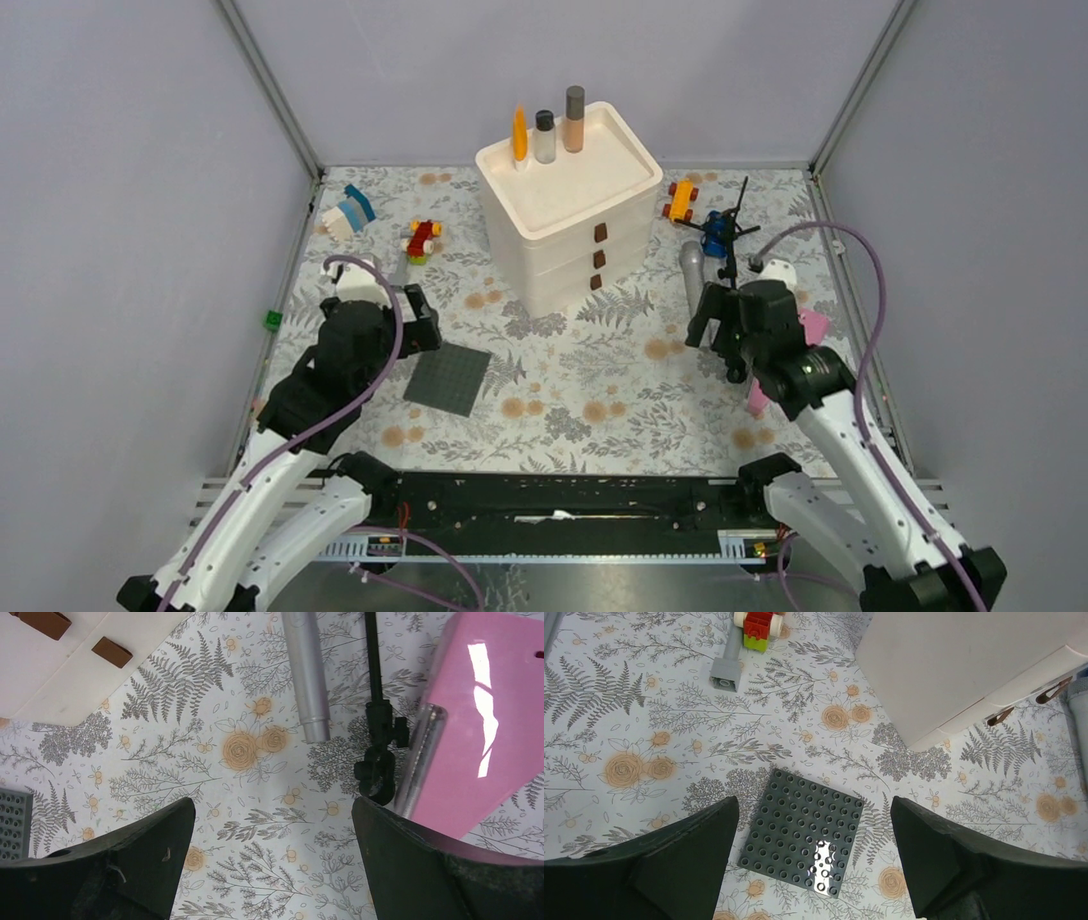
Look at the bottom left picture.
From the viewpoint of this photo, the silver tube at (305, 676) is 269 millimetres away.
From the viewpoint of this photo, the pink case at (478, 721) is 192 millimetres away.
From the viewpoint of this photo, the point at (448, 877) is 67 millimetres away.
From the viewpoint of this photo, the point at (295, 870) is 304 millimetres away.
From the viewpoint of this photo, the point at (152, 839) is 98 millimetres away.
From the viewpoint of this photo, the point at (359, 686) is 285 millimetres away.
